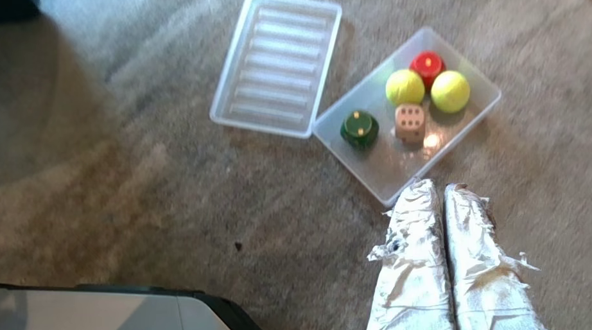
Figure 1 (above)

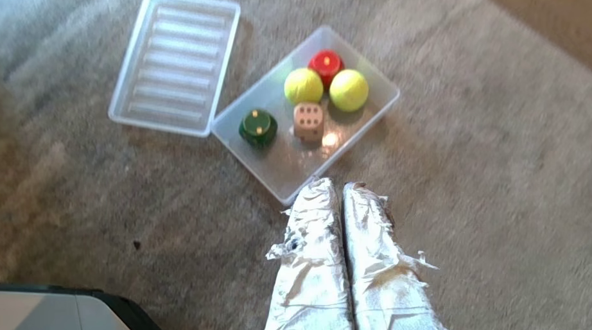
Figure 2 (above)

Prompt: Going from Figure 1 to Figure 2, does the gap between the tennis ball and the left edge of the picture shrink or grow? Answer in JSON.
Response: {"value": "shrink"}

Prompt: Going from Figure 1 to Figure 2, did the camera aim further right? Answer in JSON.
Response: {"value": "yes"}

